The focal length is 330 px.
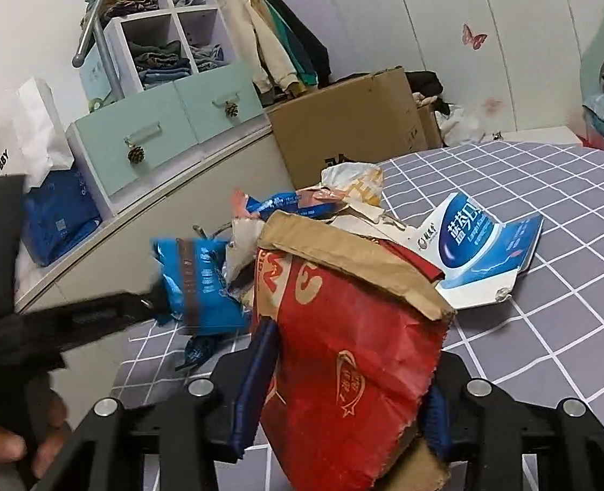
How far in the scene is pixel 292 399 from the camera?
0.098 metres

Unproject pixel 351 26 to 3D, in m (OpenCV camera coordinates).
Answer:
(0.219, -1.106, 1.399)

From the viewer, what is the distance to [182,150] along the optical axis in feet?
3.238

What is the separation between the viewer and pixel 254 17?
44.79 inches

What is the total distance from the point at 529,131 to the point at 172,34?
1.587 meters

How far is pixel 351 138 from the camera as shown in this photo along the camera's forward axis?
103.1 cm

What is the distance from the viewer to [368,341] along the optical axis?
7.7 centimetres

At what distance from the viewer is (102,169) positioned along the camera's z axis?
0.774 metres

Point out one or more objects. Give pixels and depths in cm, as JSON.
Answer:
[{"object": "blue-and-white carton", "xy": [485, 244], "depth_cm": 21.6}, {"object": "red paper bag", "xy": [355, 341], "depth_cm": 8.0}]

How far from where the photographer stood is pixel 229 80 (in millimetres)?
1122

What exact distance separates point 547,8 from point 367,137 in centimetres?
111.6

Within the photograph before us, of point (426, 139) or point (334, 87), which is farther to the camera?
point (426, 139)

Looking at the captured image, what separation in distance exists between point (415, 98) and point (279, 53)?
57.8cm

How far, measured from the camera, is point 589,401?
9.2 centimetres

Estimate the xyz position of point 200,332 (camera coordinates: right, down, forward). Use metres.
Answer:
(-0.076, 0.064, 0.233)

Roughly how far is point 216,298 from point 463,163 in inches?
12.86

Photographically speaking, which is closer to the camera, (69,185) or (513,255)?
(513,255)

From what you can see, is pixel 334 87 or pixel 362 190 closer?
pixel 362 190
